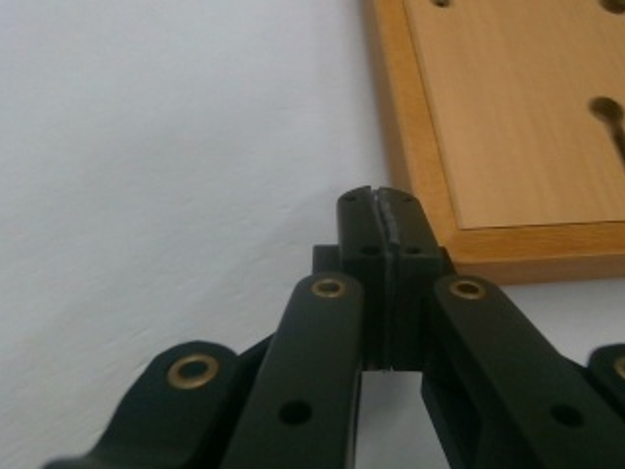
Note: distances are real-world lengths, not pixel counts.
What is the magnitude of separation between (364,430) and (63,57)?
0.476 ft

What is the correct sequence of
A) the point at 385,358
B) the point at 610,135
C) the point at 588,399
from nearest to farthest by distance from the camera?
1. the point at 588,399
2. the point at 385,358
3. the point at 610,135

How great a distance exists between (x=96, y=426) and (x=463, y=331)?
0.08 m

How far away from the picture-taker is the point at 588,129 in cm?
11.4

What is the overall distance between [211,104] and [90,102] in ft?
0.12

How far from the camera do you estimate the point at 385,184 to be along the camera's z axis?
4.87 inches

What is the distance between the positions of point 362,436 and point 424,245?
4.7cm

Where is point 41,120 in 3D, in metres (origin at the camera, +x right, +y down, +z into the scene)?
(-0.080, -0.034, 0.132)

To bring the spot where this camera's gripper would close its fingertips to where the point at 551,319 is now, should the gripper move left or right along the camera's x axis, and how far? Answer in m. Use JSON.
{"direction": "right", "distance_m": 0.043}

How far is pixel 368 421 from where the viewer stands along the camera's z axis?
0.10 m

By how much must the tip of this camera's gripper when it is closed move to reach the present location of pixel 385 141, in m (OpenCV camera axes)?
(0.004, -0.036, 0.017)

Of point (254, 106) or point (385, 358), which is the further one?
point (254, 106)

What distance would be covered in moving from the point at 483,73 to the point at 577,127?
31 millimetres

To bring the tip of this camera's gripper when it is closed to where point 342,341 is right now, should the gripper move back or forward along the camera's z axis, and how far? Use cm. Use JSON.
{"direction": "back", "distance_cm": 5.0}

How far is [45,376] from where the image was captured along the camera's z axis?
0.10 m

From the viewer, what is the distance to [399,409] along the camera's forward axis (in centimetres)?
9.7

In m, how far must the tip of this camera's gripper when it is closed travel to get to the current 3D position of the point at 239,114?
0.07

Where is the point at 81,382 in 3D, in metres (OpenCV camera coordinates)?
(-0.052, 0.033, 0.100)

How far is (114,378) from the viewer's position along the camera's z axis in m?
0.10

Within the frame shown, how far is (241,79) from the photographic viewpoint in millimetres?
140

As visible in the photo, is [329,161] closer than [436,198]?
No

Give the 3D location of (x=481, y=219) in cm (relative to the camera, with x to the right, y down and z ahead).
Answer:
(3.9, -0.3, 9.6)

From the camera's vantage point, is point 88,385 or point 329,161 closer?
point 88,385

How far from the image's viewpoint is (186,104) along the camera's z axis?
0.444 ft

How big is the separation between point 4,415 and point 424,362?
90mm

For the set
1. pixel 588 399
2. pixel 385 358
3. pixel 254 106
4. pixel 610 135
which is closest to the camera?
pixel 588 399

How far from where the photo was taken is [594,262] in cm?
10.5
